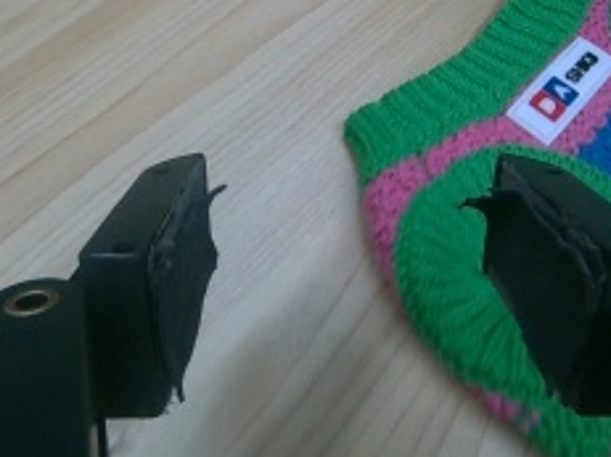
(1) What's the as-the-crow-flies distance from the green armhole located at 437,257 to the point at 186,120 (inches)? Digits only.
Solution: 3.0
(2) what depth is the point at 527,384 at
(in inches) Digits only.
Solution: 5.1
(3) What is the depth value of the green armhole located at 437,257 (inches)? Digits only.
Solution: 5.6
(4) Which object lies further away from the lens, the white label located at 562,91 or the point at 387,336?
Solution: white label located at 562,91
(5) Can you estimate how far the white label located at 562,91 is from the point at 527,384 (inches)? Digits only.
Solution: 3.4
